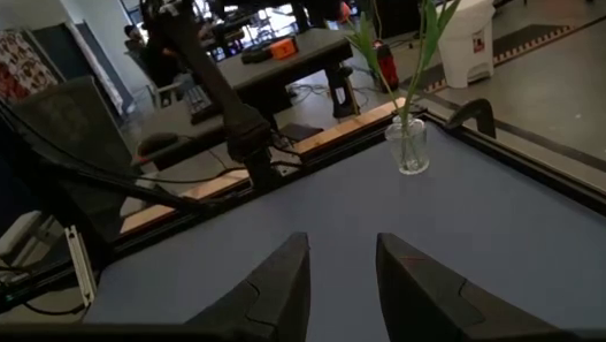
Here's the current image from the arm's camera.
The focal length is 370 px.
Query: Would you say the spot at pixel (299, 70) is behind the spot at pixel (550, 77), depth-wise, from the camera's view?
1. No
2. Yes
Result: 1.
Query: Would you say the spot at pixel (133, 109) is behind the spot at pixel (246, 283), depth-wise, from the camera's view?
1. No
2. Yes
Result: 2.
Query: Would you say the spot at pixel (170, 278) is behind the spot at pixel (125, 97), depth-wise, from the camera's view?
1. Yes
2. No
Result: 2.
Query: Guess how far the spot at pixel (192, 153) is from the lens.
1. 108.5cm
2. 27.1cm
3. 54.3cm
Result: 1.
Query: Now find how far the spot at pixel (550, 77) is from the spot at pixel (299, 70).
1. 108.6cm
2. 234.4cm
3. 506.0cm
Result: 2.
